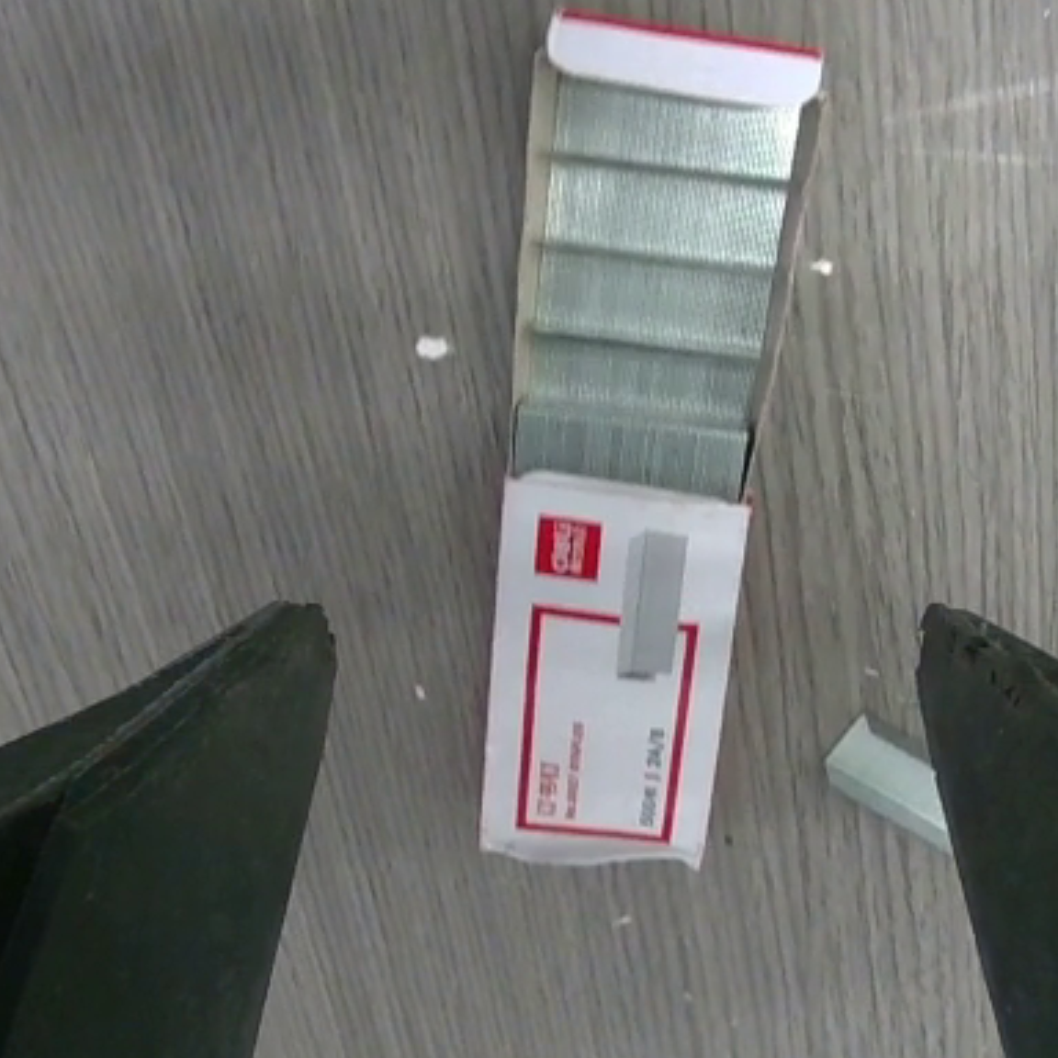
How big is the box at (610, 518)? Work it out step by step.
True size ≈ 13.4 cm
Endpoints: (556, 862), (687, 32)
Size in the image = √((687 − 556)² + (862 − 32)²) = 840 px
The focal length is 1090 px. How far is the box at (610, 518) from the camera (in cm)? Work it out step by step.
Depth = focal length × true size / size in the image = 1090 × 13.4 / 840 = 17.4 cm
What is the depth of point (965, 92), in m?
0.157
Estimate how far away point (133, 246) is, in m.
0.168
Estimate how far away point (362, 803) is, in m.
0.200
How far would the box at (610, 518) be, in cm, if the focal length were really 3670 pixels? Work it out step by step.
Depth = focal length × true size / size in the image = 3670 × 13.4 / 840 = 58.5 cm
